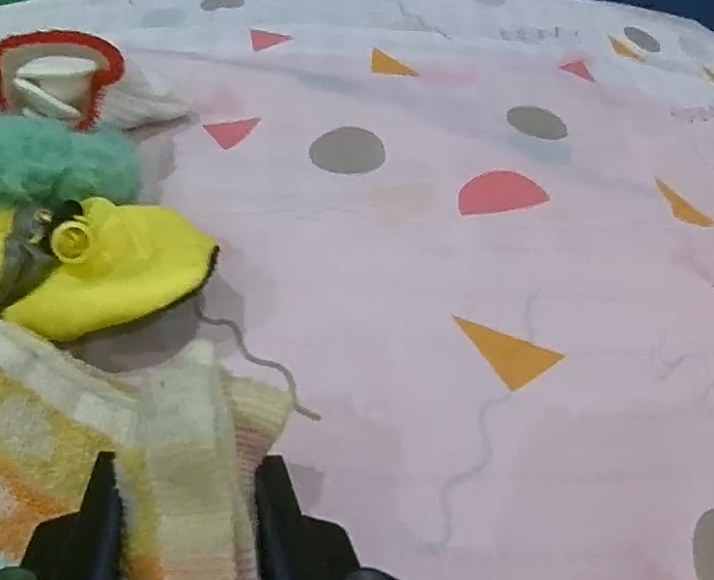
The point at (346, 220) has a depth from the camera of 21.5 cm.
Looking through the camera, the point at (311, 5) is about 36.7 cm away.
Measured from the camera, the farther of the point at (461, 414) and the point at (205, 64) is the point at (205, 64).
Seen from the camera, the point at (86, 56) lies at a depth of 18.6 cm.
The distance between the lens and the point at (285, 368) is 16.8 cm.
The camera is separated from the point at (390, 293) by 19.2 cm.
